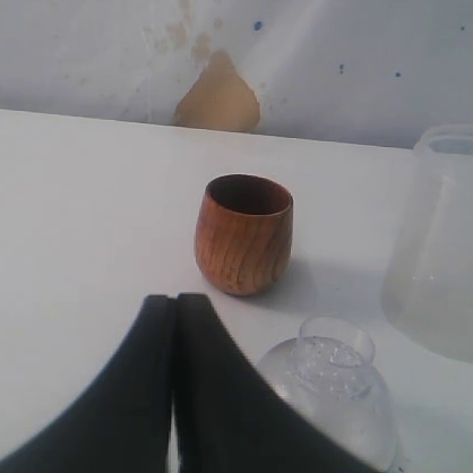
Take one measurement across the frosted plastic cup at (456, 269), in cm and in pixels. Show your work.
Actual size ≈ 16.1 cm
Edge pixels: (456, 126), (456, 359)
Apparent size = 359 - 126 = 233 px
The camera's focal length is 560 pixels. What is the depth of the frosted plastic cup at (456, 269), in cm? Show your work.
Depth = focal length · actual size / apparent size = 560 · 16.1 / 233 = 38.7 cm
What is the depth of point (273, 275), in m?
0.41
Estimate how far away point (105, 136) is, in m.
0.71
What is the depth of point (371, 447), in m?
0.30
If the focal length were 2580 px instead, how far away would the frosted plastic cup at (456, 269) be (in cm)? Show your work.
Depth = focal length · actual size / apparent size = 2580 · 16.1 / 233 = 178.3 cm
